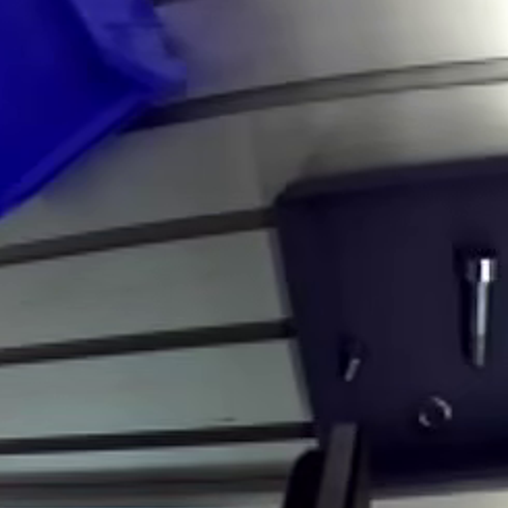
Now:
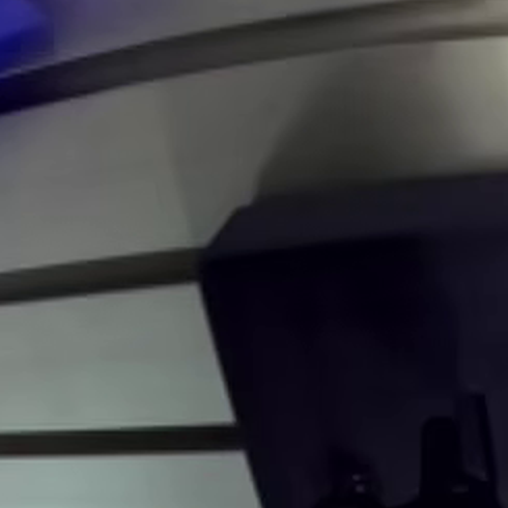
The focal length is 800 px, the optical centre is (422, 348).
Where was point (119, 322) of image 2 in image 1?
[214, 255]
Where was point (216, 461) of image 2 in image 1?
[268, 348]
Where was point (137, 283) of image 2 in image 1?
[226, 231]
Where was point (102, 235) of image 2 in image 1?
[208, 200]
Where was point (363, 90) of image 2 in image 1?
[362, 118]
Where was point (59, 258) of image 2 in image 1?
[179, 214]
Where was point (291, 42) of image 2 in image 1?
[323, 92]
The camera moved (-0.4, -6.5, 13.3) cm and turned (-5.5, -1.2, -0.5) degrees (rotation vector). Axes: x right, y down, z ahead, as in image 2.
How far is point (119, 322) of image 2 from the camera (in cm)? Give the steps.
Match in image 1: (214, 255)
Lens distortion: too large to triangulate
Depth ≈ 19.3 cm
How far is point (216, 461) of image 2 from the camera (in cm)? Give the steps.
Match in image 1: (268, 348)
Lens distortion: too large to triangulate
Depth ≈ 21.2 cm
